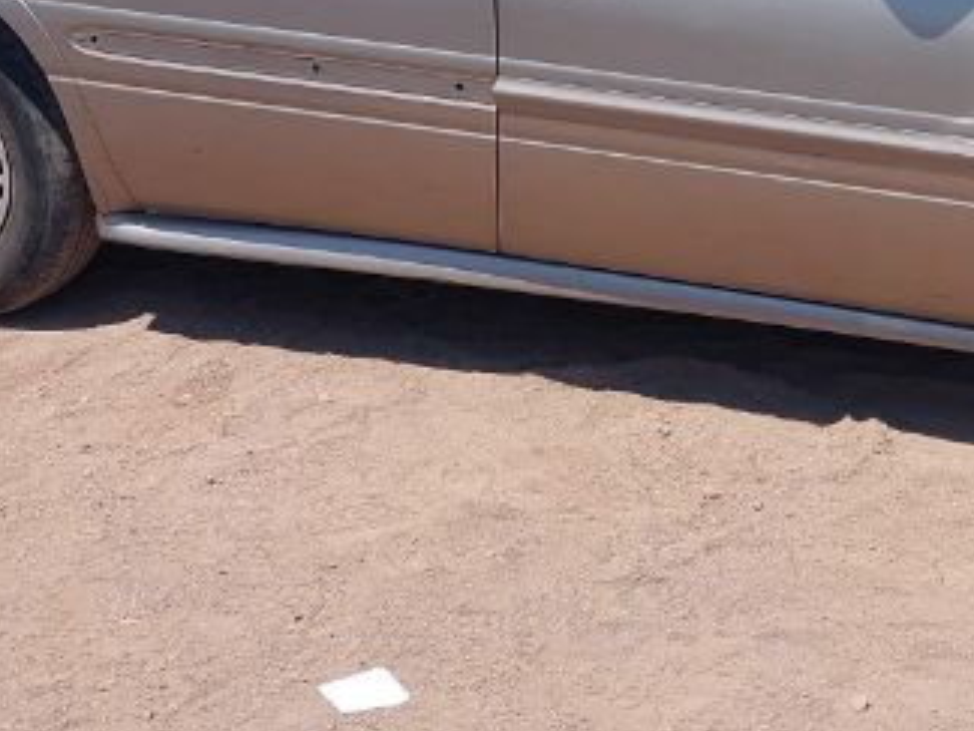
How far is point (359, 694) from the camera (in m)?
3.283
